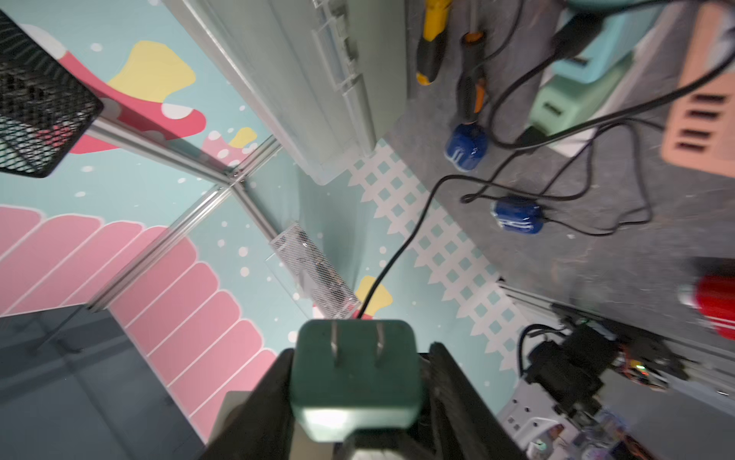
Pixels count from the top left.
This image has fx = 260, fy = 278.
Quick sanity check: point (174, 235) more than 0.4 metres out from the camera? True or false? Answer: True
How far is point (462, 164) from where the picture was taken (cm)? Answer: Approx. 38.7 centimetres
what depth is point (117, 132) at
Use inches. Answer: Approx. 16.4 inches
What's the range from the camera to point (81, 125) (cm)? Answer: Approx. 23.9 centimetres
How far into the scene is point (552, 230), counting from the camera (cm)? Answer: Approx. 37.4 centimetres
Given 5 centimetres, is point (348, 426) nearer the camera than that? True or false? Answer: False
